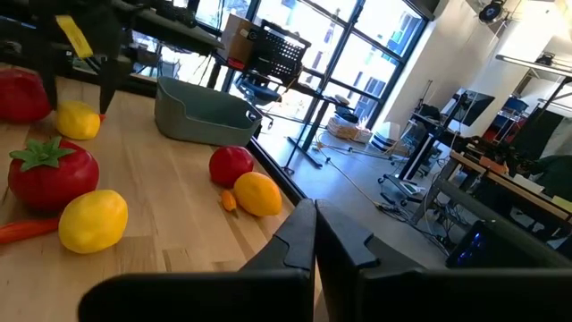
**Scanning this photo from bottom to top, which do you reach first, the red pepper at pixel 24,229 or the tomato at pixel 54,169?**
the red pepper

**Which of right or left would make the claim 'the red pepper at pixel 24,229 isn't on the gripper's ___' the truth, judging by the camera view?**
right

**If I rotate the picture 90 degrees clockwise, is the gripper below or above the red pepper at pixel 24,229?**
below

